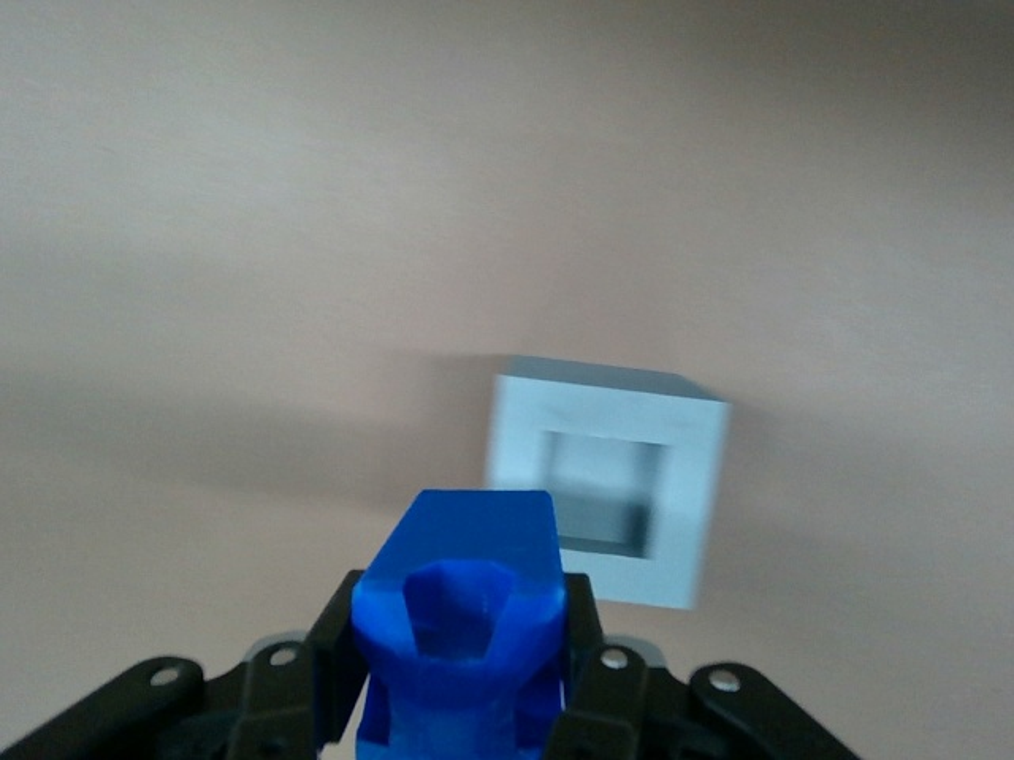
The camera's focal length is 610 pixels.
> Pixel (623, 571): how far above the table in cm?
7.6 cm
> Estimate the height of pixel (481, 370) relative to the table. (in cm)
0.0 cm
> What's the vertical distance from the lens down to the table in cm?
31.9 cm
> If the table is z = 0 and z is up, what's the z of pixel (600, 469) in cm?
6.7 cm
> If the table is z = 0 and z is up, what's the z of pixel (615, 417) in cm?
7.7 cm
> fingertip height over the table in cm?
17.3 cm
